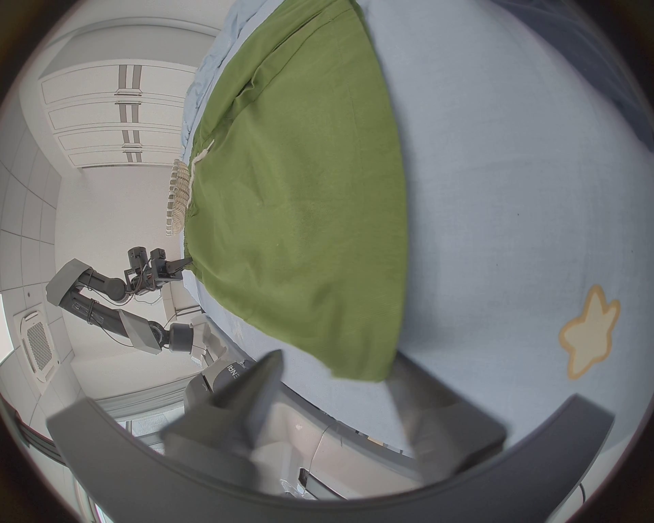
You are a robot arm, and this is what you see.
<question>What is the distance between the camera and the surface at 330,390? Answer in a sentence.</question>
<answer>The photo places the surface at 330,390 at a depth of 11.9 cm.</answer>
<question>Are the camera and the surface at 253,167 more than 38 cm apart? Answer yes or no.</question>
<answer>No</answer>
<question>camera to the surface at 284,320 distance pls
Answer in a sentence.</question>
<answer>The camera is separated from the surface at 284,320 by 13.9 cm.</answer>
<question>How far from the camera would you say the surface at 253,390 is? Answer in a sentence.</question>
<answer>The surface at 253,390 lies at roughly 6.3 cm from the camera.</answer>
